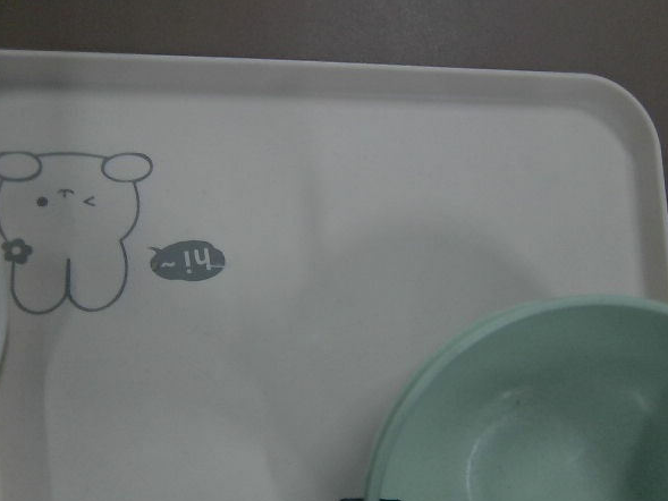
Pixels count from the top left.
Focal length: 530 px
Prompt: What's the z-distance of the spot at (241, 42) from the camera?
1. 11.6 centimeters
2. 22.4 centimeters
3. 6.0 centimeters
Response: 2. 22.4 centimeters

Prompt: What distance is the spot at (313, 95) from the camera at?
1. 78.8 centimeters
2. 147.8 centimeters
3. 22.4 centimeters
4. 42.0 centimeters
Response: 3. 22.4 centimeters

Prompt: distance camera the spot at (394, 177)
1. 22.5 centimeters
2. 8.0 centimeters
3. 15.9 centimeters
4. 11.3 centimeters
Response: 1. 22.5 centimeters

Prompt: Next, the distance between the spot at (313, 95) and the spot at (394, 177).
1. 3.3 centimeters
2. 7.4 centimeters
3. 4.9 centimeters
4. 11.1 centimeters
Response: 3. 4.9 centimeters

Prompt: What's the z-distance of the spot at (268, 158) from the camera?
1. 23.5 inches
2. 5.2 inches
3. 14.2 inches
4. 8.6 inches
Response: 4. 8.6 inches

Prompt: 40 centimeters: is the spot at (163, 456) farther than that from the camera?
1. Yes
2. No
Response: 2. No

